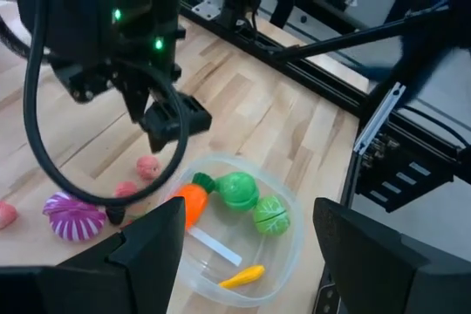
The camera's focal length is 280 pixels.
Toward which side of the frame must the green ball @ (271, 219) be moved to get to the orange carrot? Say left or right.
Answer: Left.
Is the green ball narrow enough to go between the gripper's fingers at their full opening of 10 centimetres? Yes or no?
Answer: Yes.
